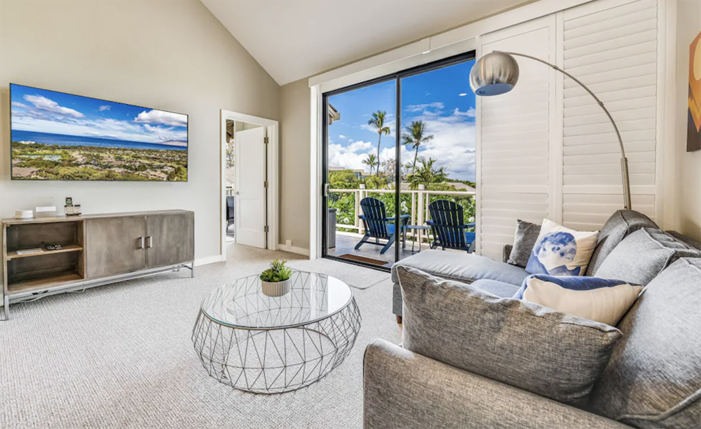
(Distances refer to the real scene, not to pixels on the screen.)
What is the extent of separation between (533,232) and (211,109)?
385cm

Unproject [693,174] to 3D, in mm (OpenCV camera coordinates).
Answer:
(1944, -225, 1857)

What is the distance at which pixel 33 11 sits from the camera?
9.32 feet

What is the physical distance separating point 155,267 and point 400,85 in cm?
332

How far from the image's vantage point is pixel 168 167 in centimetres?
372

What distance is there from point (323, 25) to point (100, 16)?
2.21 m

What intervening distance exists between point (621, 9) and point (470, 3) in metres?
1.13

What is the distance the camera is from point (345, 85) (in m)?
4.29

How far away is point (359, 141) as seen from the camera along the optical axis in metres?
5.04

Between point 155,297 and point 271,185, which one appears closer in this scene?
point 155,297

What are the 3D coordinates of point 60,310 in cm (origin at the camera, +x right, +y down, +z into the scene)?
(-234, 78, 264)

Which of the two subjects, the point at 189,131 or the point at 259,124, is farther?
the point at 259,124

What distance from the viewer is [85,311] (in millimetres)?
2637

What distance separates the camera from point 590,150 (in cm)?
247

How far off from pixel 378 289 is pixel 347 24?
9.35ft

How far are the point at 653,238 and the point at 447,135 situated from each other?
12.4 ft

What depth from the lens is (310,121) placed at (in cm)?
452

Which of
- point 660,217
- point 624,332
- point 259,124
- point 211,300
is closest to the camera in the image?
point 624,332

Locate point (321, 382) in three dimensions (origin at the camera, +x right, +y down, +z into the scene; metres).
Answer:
(-0.15, 0.88, 1.72)

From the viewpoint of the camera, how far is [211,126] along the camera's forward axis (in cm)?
417

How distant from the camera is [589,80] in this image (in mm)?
2457

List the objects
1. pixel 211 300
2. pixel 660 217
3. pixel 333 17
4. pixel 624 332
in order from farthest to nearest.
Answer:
pixel 333 17
pixel 660 217
pixel 211 300
pixel 624 332

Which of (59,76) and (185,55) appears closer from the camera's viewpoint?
(59,76)
